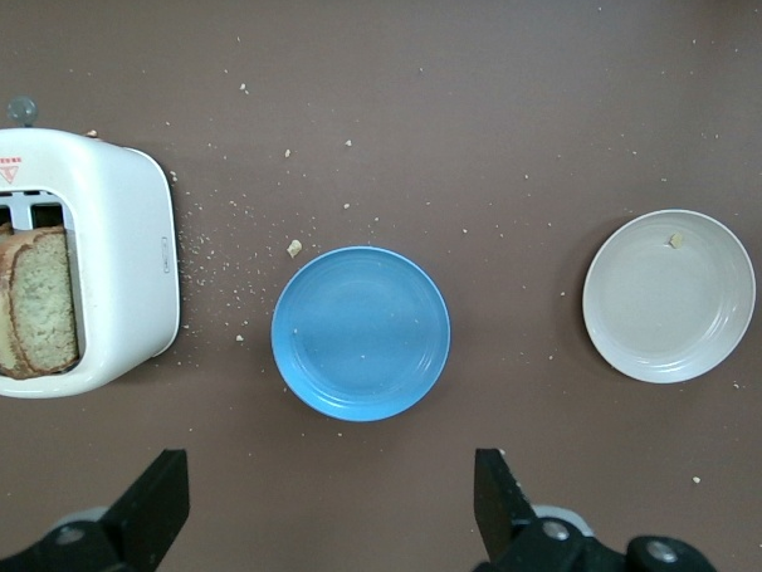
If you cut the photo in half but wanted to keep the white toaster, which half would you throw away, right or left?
right

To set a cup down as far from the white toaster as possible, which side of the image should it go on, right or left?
right

